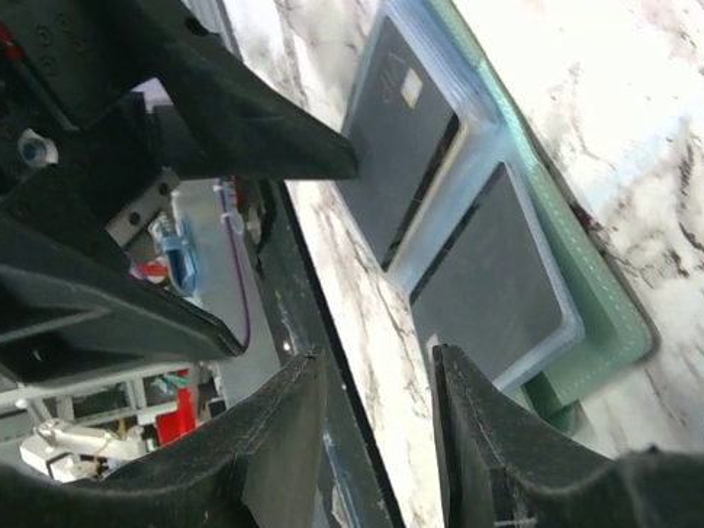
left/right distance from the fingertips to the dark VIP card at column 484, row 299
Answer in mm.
right: 31 millimetres
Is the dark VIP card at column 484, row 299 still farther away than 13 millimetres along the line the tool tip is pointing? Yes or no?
yes
